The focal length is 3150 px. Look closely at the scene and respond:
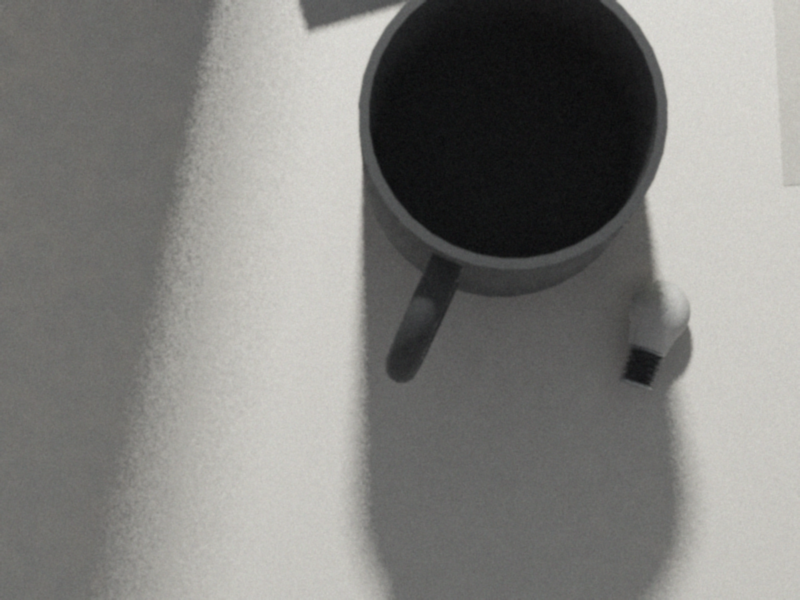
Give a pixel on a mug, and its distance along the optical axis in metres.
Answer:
[505, 146], 0.997 metres

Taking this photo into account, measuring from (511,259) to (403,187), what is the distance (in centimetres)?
11.4

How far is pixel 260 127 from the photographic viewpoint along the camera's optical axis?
1001 mm

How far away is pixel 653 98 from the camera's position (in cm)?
90.1

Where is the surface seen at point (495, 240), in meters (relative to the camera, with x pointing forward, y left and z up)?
(0.995, -0.030, 0.019)

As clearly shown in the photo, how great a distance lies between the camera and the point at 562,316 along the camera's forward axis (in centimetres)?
99.7

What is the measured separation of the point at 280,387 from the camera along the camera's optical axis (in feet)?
3.266

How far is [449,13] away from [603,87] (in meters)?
0.075

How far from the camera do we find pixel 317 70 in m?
1.003

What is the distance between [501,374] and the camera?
0.996 meters

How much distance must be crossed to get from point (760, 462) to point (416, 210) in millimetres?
134

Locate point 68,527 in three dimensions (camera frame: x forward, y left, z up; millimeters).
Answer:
(992, 104, -72)

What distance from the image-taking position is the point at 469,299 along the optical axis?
997 millimetres

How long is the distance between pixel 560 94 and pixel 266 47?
0.311 ft

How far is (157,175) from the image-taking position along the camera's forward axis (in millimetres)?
1000
